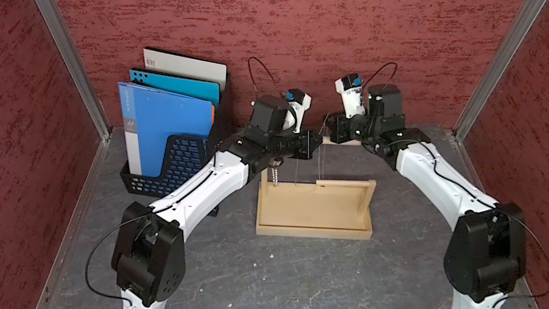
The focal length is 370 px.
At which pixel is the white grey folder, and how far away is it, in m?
(183, 67), 0.997 m
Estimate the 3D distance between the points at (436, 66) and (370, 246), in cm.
55.4
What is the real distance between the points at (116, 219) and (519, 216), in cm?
91.5
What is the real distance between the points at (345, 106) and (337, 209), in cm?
33.4
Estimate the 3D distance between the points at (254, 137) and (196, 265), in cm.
41.3
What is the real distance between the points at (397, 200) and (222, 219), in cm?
50.2
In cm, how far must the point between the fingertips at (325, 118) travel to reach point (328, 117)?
2.1
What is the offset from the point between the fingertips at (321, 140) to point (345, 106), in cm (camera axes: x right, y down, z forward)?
4.6, -7.3, -4.7
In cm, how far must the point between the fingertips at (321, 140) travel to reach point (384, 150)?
19.9
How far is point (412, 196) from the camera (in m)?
1.09
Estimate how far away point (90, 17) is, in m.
0.96
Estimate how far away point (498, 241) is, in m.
0.57
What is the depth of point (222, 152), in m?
0.65
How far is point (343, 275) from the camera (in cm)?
91.9
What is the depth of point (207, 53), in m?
1.04
